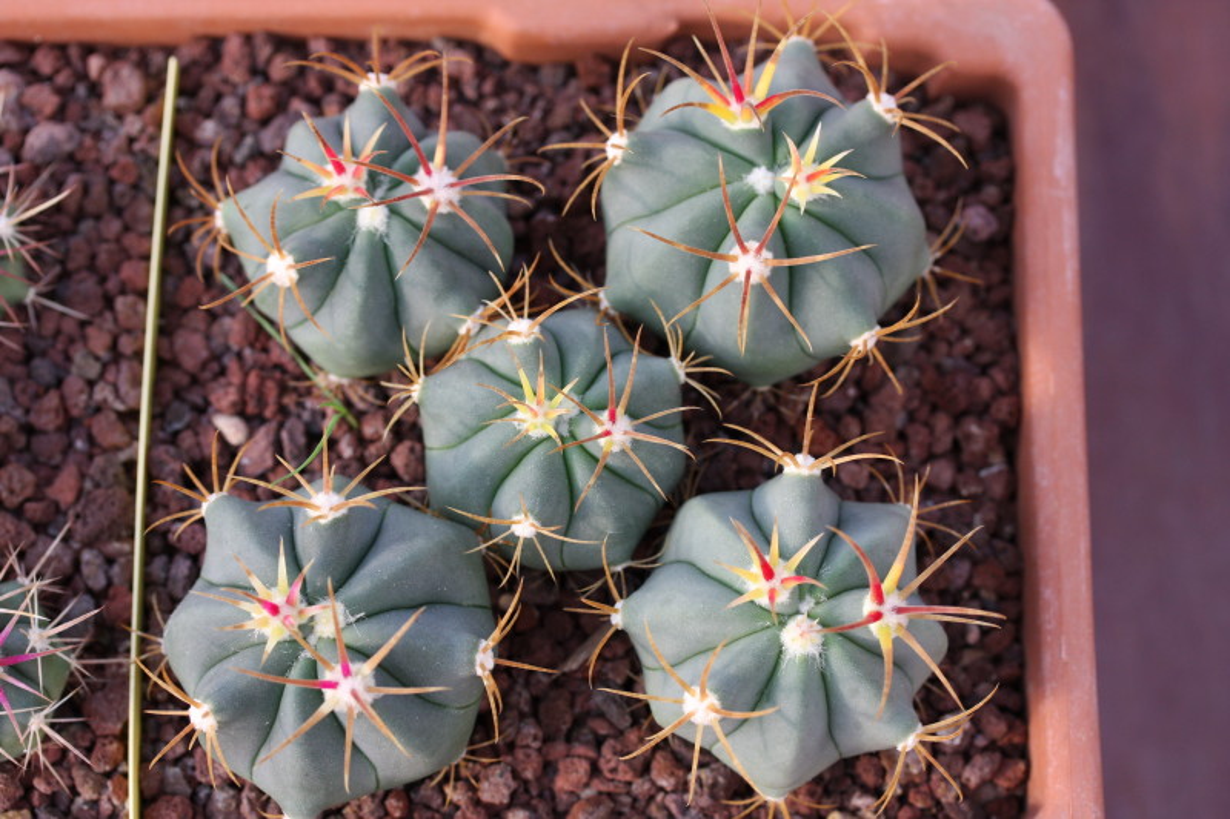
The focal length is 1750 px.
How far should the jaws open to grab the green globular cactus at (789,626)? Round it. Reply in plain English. The green globular cactus at (789,626) is roughly 6 cm across.
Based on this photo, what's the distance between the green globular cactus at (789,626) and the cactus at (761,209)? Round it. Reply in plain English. Between the green globular cactus at (789,626) and the cactus at (761,209), the distance is 6 cm.
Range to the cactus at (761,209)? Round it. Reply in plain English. The range from the camera to the cactus at (761,209) is 27 cm.
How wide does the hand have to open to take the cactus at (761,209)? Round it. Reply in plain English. From the image, the width of the cactus at (761,209) is estimated at 6 cm.
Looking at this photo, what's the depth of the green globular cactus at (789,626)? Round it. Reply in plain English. From the viewpoint of this photo, the green globular cactus at (789,626) is 26 cm away.
